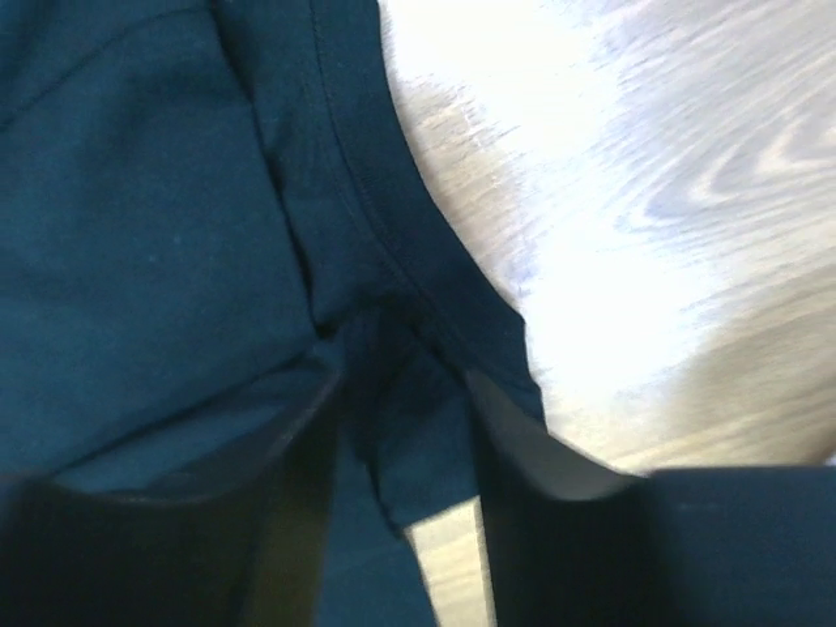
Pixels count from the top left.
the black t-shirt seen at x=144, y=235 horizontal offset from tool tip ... left 9 cm
